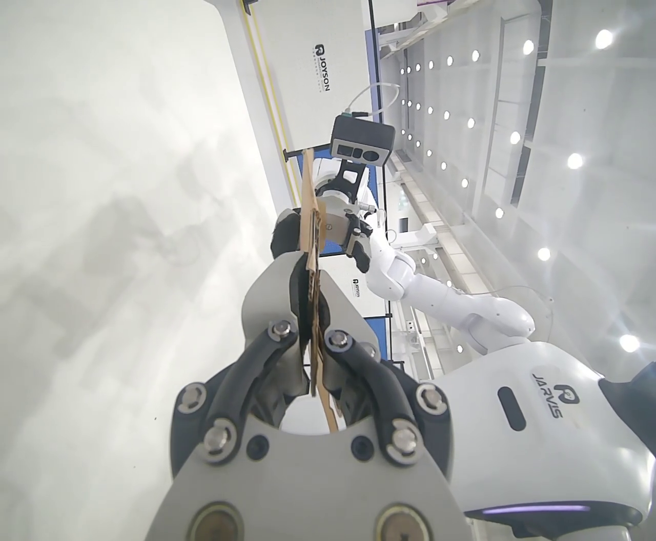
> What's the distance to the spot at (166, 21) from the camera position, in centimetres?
30.3cm.
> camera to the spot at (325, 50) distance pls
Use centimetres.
228.0cm.
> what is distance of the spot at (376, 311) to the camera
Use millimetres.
4141mm.
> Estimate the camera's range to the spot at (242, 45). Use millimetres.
2027mm.
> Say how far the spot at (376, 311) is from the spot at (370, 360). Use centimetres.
423.6cm.
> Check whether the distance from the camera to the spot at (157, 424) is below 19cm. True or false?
False.
